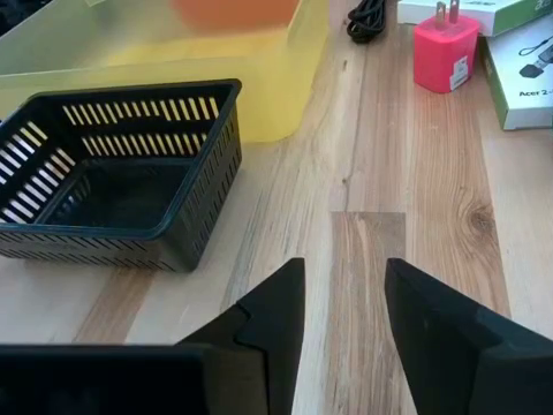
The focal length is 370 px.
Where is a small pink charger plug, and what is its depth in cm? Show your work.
Pixel: (445, 36)
Endpoints: (414, 46), (475, 46)
Span in pixels = 475 - 414 = 61 px
True span: about 4.0 cm
Distance from the camera = focal length * true span / span in pixels = 370 * 4.0 / 61 = 24.3 cm
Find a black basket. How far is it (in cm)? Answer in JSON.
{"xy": [92, 185], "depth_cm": 25.7}
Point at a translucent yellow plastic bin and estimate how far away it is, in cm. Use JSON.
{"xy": [118, 42], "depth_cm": 39.6}
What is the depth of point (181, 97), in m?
0.221
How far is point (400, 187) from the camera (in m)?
0.212
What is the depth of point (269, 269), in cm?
19.2
